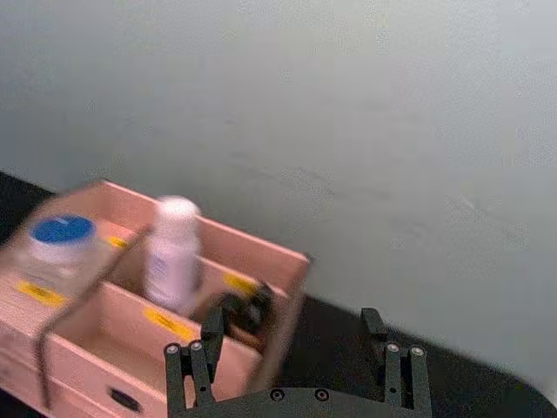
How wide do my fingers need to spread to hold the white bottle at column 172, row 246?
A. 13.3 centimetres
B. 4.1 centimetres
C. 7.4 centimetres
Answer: B
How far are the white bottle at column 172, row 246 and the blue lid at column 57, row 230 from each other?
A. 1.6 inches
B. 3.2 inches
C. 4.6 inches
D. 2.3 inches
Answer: C
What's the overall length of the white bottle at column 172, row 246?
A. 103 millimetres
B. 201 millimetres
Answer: A
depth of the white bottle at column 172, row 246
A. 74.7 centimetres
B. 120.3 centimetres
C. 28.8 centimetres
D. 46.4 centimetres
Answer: C
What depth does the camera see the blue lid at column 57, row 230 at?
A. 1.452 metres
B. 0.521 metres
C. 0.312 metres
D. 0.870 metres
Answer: C
